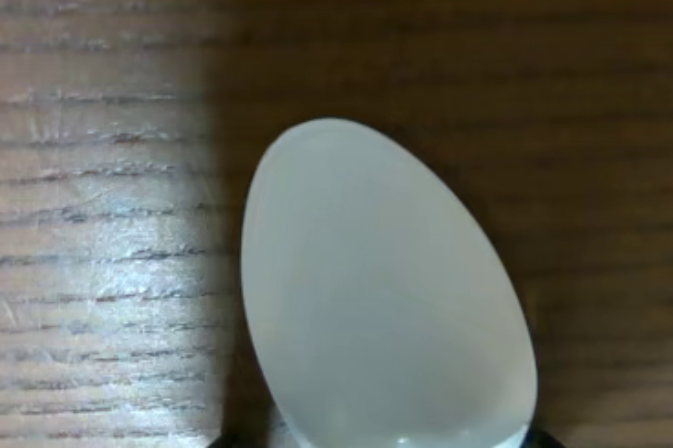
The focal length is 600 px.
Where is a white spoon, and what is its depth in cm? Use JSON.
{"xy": [390, 337], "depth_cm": 8.1}
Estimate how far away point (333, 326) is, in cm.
8.1
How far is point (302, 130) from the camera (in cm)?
7.3
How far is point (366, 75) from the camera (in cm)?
7.1
